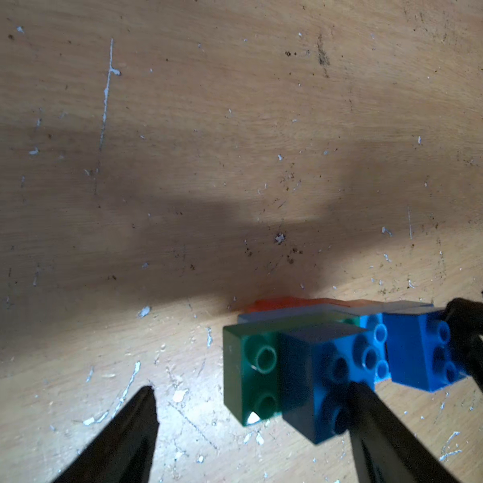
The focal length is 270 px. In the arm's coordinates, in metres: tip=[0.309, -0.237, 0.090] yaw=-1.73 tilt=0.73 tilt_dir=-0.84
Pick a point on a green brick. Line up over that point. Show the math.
Green brick: at (252, 378)
Spot straight below the gripper: (245, 397)
Offset right in the picture ≈ -0.001 m
Offset up in the picture ≈ 0.009 m
Picture right, in the arm's axes = (cos(yaw), sin(yaw)) = (cos(-1.73), sin(-1.73)) = (-0.159, -0.987)
Picture up, in the arm's axes = (-sin(yaw), cos(yaw)) = (0.987, -0.159)
Move = offset right * picture right + offset up * picture up = -0.001 * (-0.159, -0.987) + 0.009 * (0.987, -0.159) = (0.009, 0.000) m
Target = tip + move = (0.309, -0.237) + (0.009, 0.000) = (0.318, -0.237) m
Distance to move = sqrt(0.009^2 + 0.000^2) = 0.009 m
Lined up before the move (within 0.02 m)? 0.009 < 0.02, so yes
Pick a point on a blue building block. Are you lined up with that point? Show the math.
Blue building block: at (330, 354)
Spot straight below the gripper: (245, 397)
Offset right in the picture ≈ 0.016 m
Offset up in the picture ≈ 0.018 m
Picture right, in the arm's axes = (cos(yaw), sin(yaw)) = (cos(-1.73), sin(-1.73)) = (-0.159, -0.987)
Picture up, in the arm's axes = (-sin(yaw), cos(yaw)) = (0.987, -0.159)
Move = offset right * picture right + offset up * picture up = 0.016 * (-0.159, -0.987) + 0.018 * (0.987, -0.159) = (0.015, -0.019) m
Target = tip + move = (0.309, -0.237) + (0.015, -0.019) = (0.324, -0.256) m
Distance to move = sqrt(0.015^2 + (-0.019)^2) = 0.024 m
Lined up (within 0.02 m)? 0.024 >= 0.02, so no
